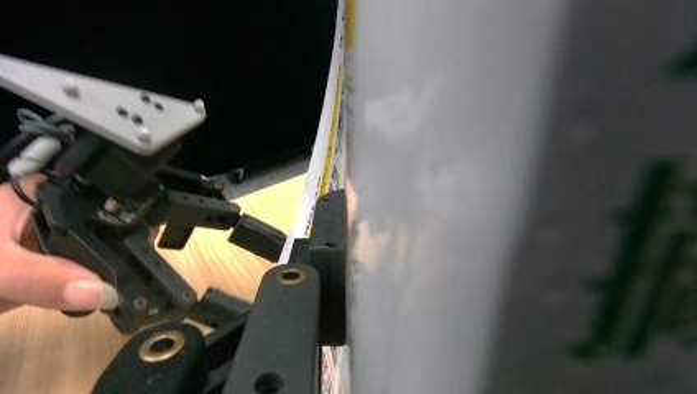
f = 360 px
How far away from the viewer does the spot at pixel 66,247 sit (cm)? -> 16.9 cm
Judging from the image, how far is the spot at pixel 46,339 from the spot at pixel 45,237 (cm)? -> 16.1 cm
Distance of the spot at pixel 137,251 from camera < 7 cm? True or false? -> false
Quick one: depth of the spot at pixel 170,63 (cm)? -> 103.4 cm
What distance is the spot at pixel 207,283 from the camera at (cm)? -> 31.1 cm
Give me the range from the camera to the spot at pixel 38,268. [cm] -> 16.0 cm
